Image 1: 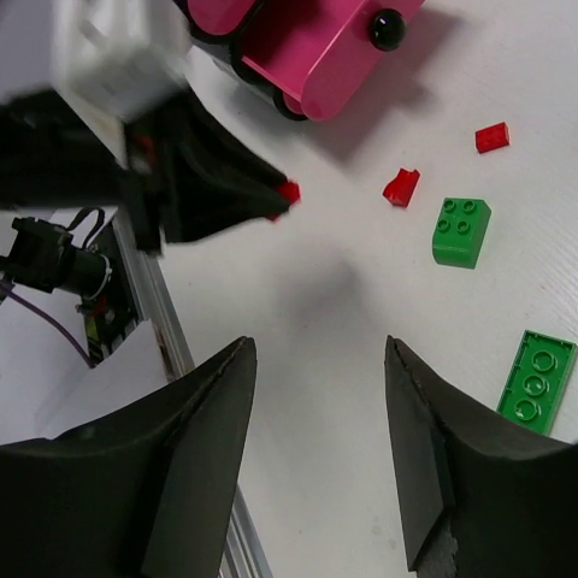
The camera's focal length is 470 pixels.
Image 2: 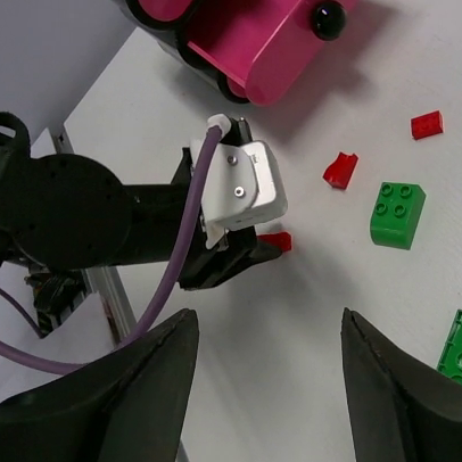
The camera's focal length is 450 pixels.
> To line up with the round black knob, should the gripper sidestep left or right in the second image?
right
